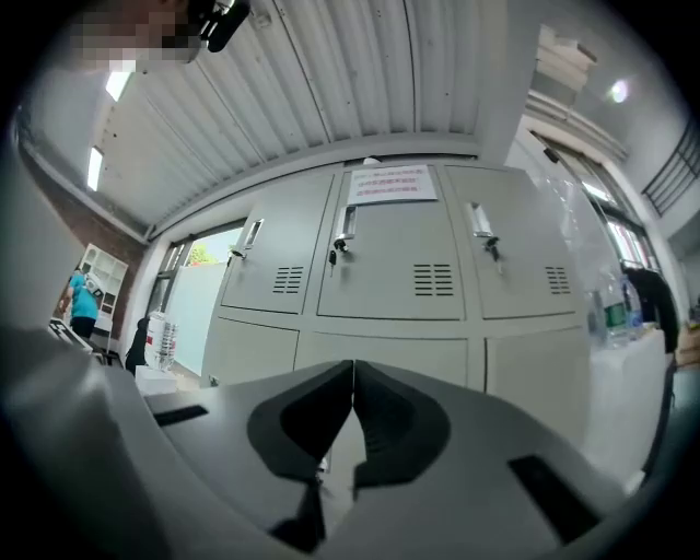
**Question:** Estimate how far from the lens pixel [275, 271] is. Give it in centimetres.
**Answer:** ~36.1 cm

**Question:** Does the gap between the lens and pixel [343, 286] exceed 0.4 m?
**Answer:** no

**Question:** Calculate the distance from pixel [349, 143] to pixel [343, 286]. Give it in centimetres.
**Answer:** ~141.9 cm

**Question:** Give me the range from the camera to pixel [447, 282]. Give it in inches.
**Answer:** ~10.4 in

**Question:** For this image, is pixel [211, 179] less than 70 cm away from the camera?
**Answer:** no

